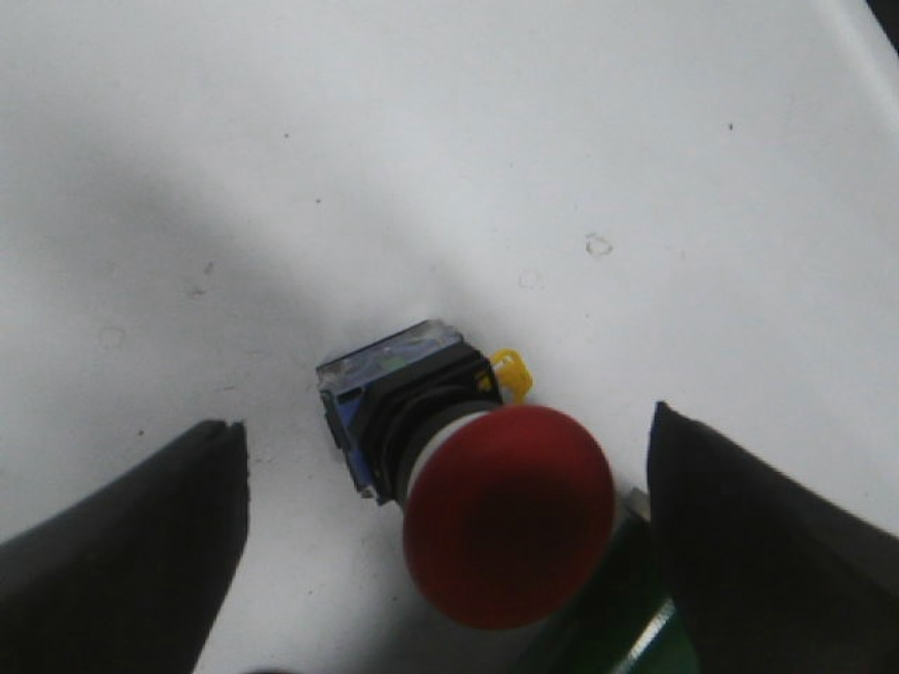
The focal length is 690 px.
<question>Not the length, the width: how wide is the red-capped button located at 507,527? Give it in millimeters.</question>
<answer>38 millimeters.</answer>
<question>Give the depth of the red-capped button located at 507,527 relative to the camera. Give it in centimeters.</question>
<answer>11.3 centimeters.</answer>
